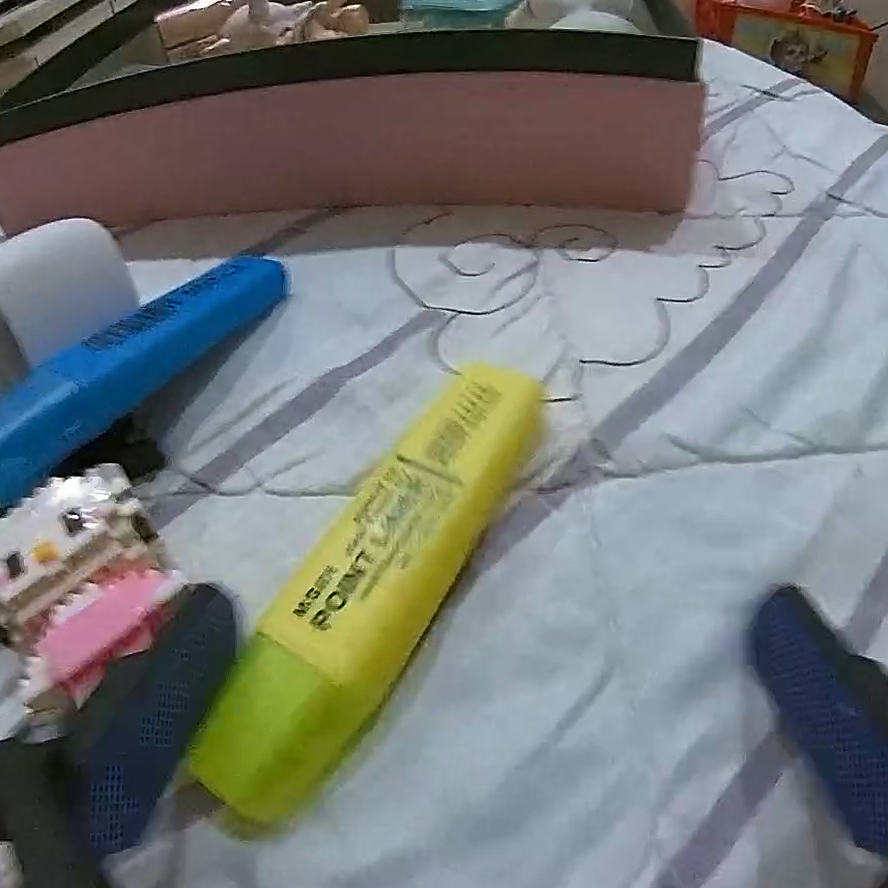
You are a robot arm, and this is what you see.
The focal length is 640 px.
How wide must the gripper open to fit around the yellow highlighter?
A: 2.4 cm
B: 1.2 cm
A: 2.4 cm
How far from the camera would you say the yellow highlighter is?
A: 4.8 cm
B: 9.9 cm
B: 9.9 cm
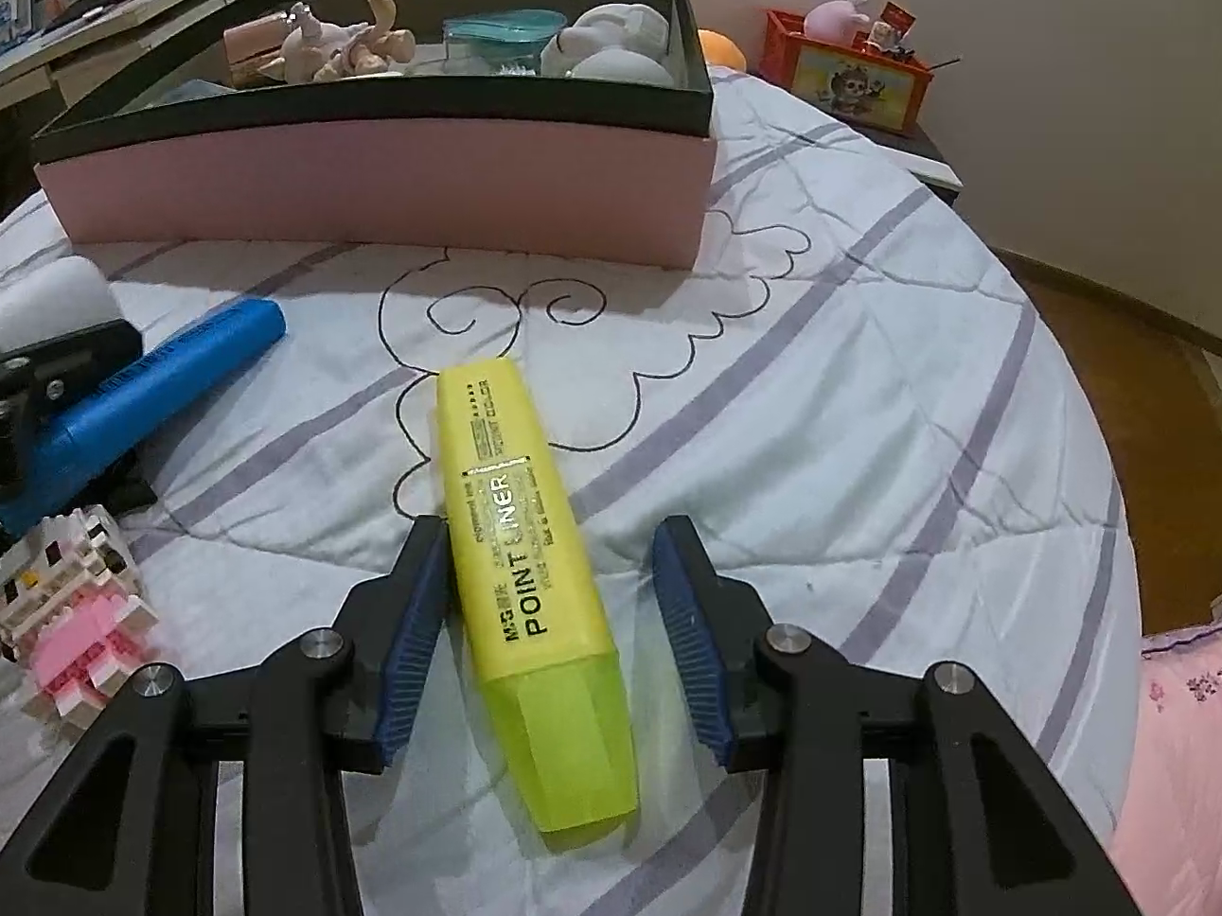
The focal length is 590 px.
How far from the camera would you say the yellow highlighter is?
A: 19.6 cm
B: 9.5 cm
B: 9.5 cm
